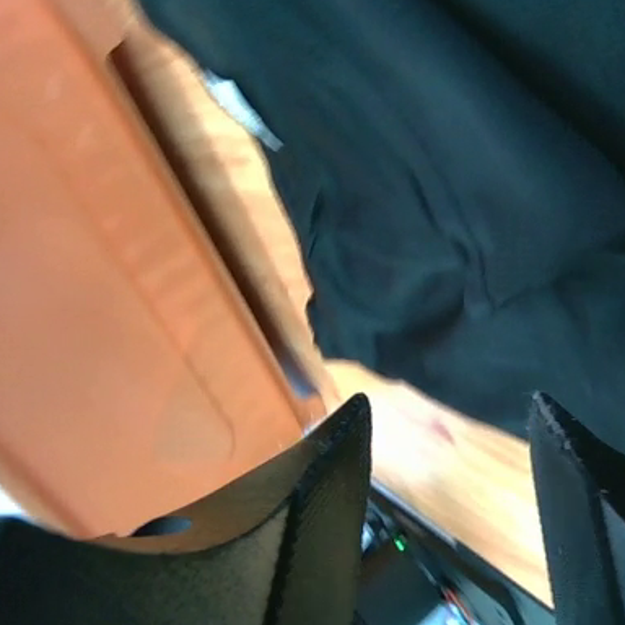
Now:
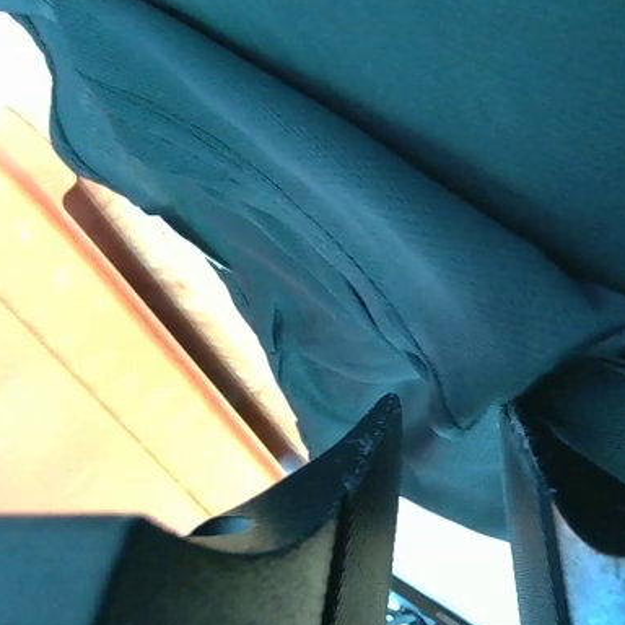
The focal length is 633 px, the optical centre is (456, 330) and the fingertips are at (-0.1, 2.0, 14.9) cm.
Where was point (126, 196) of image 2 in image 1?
[195, 56]
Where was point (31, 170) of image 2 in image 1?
[79, 19]
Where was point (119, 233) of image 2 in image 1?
[155, 100]
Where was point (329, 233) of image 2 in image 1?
[405, 120]
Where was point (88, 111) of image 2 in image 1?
out of view
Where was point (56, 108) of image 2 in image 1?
out of view
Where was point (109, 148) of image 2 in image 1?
[193, 7]
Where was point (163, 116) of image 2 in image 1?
out of view
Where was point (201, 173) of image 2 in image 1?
[286, 45]
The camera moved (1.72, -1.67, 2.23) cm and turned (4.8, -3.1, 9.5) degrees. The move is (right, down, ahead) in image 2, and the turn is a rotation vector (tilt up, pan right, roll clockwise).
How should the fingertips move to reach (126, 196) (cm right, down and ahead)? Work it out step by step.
Same point in image 1: (195, 56)
Lens distortion: small
Corrected for the turn = (195, 56) rotated by (-4.8, 3.1, -9.5) degrees = (206, 163)
Disparity in x = 206 − 126 = 80 px
Pixels from centre = 206 − 456 = -250 px
Depth = (focal length × move right − pixels from centre × move ahead) ÷ disparity = (633 × 1.72 − (-250) × 2.23) ÷ 80 = (1088.76 − (-557.5)) ÷ 80 = 1646.26 ÷ 80 = 20.6 cm
Right of the camera ≈ -10.9 cm
Down from the camera ≈ -4.4 cm
From the fingertips = (right, down, depth) − fingertips = (-10.9, -4.4, 20.6) − (-0.1, 2.0, 14.9) = (-10.8, -6.4, 5.7) cm
Between the fingers? no
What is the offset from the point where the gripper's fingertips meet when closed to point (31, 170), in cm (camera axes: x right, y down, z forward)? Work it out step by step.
Same point in image 1: (79, 19)
Lens distortion: small
Corrected for the turn = (79, 19) rotated by (-4.8, 3.1, -9.5) degrees = (96, 149)
Disparity in x = 96 − 31 = 65 px
Pixels from centre = 96 − 456 = -360 px
Depth = (focal length × move right − pixels from centre × move ahead) ÷ disparity = (633 × 1.72 − (-360) × 2.23) ÷ 65 = (1088.76 − (-802.8)) ÷ 65 = 1891.56 ÷ 65 = 29.1 cm
Right of the camera ≈ -19.9 cm
Down from the camera ≈ -7.5 cm
From the fingertips = (right, down, depth) − fingertips = (-19.9, -7.5, 29.1) − (-0.1, 2.0, 14.9) = (-19.8, -9.5, 14.2) cm
Between the fingers? no
